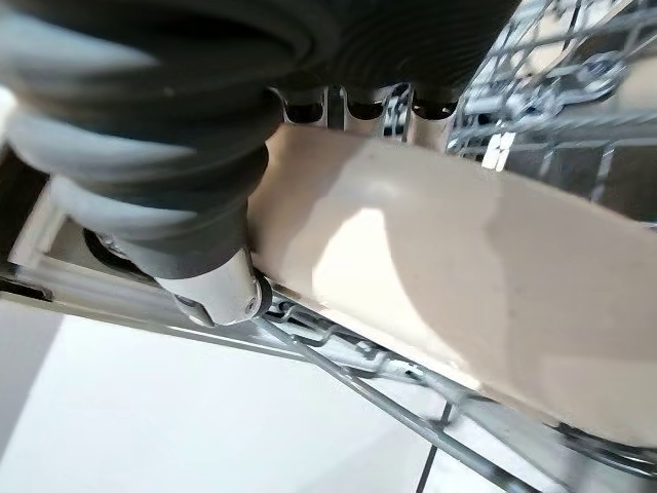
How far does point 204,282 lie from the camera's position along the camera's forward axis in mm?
84

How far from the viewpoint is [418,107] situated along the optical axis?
0.114 meters

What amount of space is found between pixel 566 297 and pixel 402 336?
4.0 cm

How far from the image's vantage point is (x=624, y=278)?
0.074 metres

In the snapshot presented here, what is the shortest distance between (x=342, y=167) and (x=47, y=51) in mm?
69

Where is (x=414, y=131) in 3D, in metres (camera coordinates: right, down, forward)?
(0.040, -0.052, 0.129)

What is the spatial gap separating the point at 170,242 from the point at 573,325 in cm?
9.5

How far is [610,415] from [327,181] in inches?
3.62

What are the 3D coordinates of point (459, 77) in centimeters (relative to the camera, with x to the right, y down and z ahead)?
(3.8, -4.8, 8.4)

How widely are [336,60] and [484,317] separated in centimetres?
7.0

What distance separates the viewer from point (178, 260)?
2.92 inches

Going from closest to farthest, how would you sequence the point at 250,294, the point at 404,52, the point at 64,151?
the point at 64,151
the point at 404,52
the point at 250,294

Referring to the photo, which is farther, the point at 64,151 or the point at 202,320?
the point at 202,320

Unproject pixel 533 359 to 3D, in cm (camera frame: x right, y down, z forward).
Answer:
(5.5, 2.4, 8.1)

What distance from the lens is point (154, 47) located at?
4.0cm

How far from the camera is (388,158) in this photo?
0.090m

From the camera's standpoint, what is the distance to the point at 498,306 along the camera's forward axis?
82mm

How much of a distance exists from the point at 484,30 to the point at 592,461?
0.604 ft

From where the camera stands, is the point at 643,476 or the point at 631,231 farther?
the point at 643,476

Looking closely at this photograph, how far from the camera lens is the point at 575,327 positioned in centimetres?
7.8

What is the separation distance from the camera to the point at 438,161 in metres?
0.086

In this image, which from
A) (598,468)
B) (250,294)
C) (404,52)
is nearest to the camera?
(404,52)
